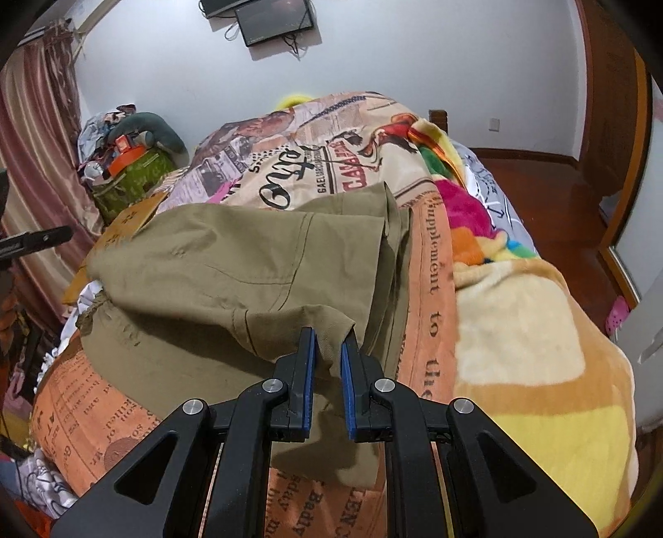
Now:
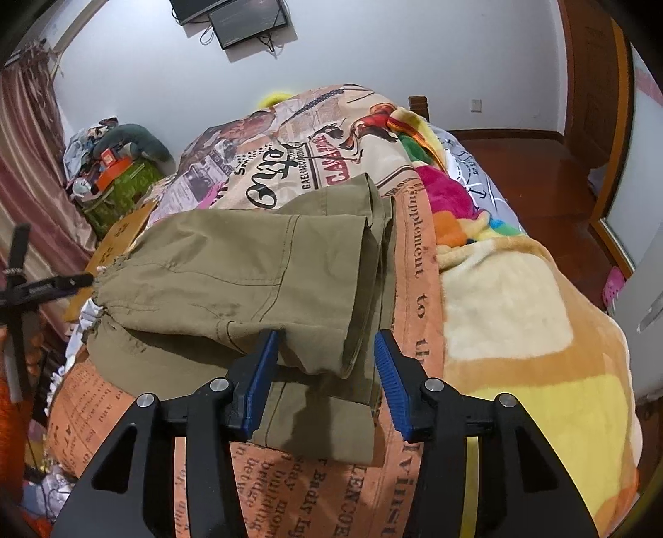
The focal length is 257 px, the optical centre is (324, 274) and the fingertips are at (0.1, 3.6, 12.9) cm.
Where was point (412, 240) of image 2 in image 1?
[428, 254]
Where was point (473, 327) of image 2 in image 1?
[487, 350]
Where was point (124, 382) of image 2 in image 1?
[114, 375]
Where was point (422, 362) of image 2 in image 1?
[432, 383]
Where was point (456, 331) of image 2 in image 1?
[468, 353]
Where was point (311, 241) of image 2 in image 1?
[327, 239]
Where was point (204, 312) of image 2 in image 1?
[213, 305]
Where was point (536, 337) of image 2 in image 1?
[549, 364]
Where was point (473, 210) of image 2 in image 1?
[491, 229]
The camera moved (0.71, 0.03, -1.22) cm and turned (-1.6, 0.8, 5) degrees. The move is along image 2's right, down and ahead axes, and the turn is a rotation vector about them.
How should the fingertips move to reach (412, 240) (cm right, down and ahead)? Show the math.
Same point in image 1: (428, 254)
Lens distortion: too large to triangulate
Estimated depth ≈ 26.8 cm
Right of the camera ≈ 9.7 cm
Down from the camera ≈ -3.8 cm
Offset = (right, down, depth) − fingertips = (9.7, -3.8, 26.8) − (0.1, 3.6, 12.9) = (9.6, -7.4, 13.9) cm
Is that point where the fingertips would close? no
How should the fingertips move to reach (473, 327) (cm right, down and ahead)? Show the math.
Same point in image 1: (487, 350)
Lens distortion: too large to triangulate
Estimated depth ≈ 17.7 cm
Right of the camera ≈ 12.0 cm
Down from the camera ≈ 4.2 cm
Offset = (right, down, depth) − fingertips = (12.0, 4.2, 17.7) − (0.1, 3.6, 12.9) = (11.9, 0.6, 4.8) cm
Is that point where the fingertips would close? no
